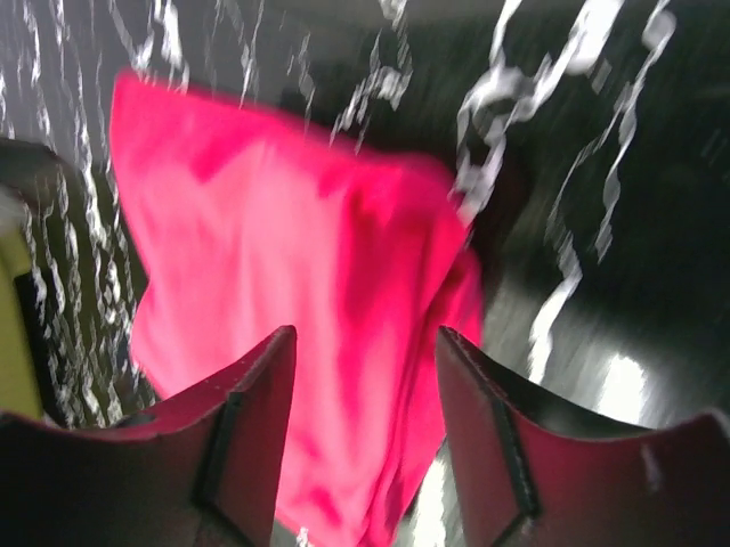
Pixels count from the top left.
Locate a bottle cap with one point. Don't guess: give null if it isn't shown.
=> null
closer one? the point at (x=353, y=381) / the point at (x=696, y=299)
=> point at (x=696, y=299)
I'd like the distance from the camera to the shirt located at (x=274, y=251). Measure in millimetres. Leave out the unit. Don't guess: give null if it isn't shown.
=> 185
